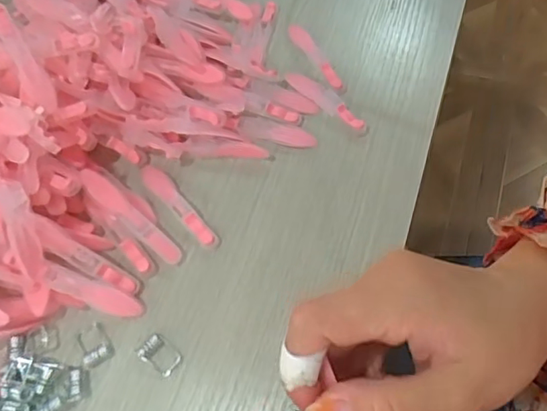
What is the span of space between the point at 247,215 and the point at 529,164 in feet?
3.097

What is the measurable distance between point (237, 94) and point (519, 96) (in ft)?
3.364

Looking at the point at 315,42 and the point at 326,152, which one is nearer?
the point at 326,152

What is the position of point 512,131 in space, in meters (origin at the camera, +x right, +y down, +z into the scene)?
(0.559, -0.172, 1.135)

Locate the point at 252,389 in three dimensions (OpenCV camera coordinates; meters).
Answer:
(-0.008, 0.099, 0.312)

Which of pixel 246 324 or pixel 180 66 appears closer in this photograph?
pixel 246 324

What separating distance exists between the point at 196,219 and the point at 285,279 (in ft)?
0.227

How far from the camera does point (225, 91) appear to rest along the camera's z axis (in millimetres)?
379

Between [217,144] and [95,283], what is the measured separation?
111 mm

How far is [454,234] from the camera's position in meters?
1.068

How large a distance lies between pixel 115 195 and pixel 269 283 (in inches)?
4.36

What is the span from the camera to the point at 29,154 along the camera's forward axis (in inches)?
13.45

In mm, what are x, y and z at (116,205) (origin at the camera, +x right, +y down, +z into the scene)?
(-92, -3, 354)

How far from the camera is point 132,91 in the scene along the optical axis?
385 mm

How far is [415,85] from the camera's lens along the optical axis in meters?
0.375

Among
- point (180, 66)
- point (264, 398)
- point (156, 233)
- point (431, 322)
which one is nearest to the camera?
point (431, 322)

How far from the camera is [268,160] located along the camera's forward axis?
0.369m

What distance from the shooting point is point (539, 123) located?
1.136 metres

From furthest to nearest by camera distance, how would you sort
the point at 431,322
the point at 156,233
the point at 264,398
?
the point at 156,233 > the point at 264,398 > the point at 431,322

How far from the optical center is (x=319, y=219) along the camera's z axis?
341mm

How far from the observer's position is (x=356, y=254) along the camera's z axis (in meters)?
0.328

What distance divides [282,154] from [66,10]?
0.600 ft

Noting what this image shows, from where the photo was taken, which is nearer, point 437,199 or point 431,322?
point 431,322
